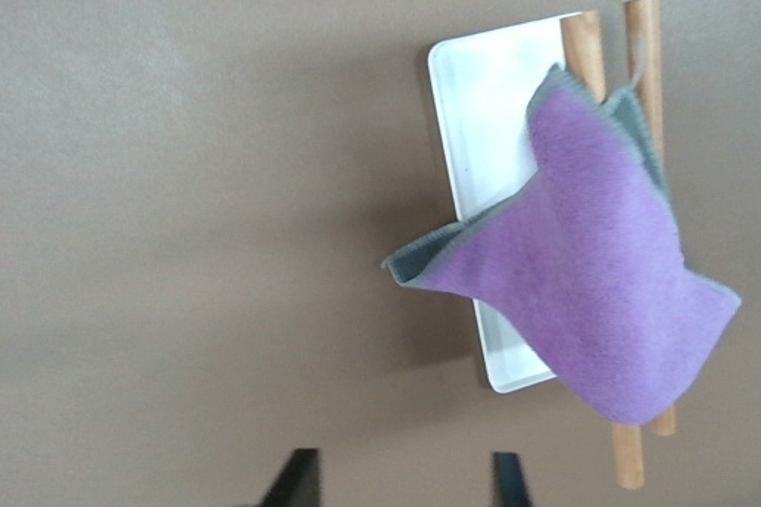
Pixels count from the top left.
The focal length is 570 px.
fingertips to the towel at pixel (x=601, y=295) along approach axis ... 10.2 cm
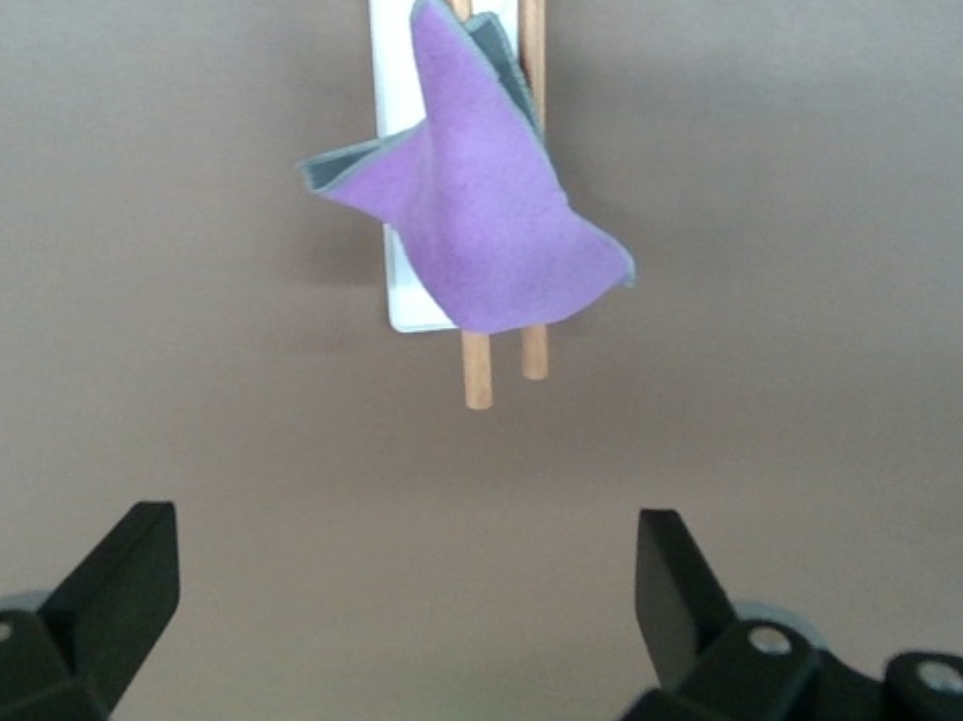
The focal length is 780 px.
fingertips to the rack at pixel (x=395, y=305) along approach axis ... 37.8 cm
